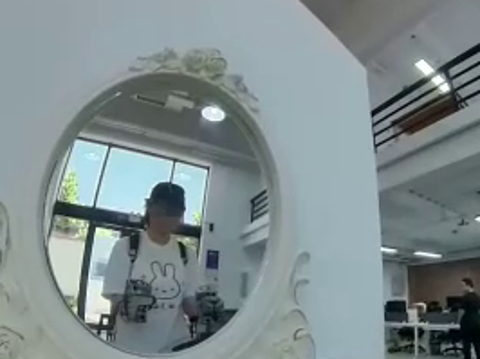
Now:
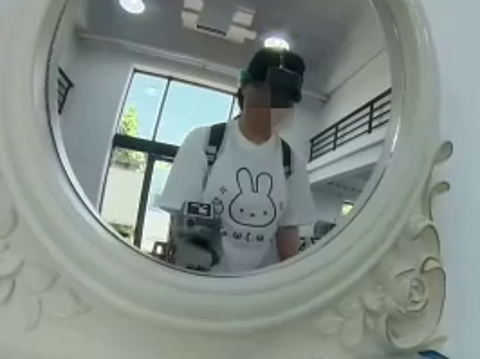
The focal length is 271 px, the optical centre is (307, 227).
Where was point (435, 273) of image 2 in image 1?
[305, 339]
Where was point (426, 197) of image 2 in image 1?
[292, 290]
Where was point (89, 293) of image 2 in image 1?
out of view
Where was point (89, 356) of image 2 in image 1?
out of view
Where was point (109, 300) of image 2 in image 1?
out of view
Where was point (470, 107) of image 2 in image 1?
[338, 208]
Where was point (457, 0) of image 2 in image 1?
[332, 118]
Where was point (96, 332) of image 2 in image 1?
out of view
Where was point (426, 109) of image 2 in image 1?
[288, 231]
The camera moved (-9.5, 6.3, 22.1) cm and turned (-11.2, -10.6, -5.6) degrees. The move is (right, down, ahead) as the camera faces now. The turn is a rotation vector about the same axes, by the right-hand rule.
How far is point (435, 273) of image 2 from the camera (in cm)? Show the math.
In image 1: (305, 339)
Lens distortion: too large to triangulate
Depth ≈ 36.3 cm
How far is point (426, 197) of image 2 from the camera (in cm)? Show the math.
In image 1: (292, 290)
Lens distortion: too large to triangulate
Depth ≈ 35.4 cm
